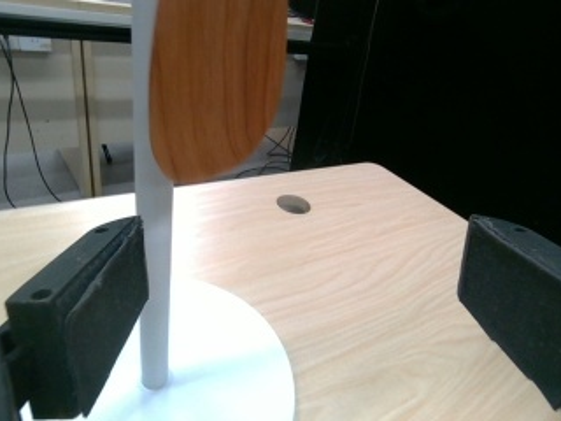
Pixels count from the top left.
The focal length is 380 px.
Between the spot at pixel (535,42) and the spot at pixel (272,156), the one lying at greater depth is the spot at pixel (272,156).
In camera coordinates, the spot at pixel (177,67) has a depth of 4.8 inches.
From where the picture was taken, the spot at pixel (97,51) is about 48.3 inches away.
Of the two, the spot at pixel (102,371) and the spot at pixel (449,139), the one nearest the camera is the spot at pixel (102,371).
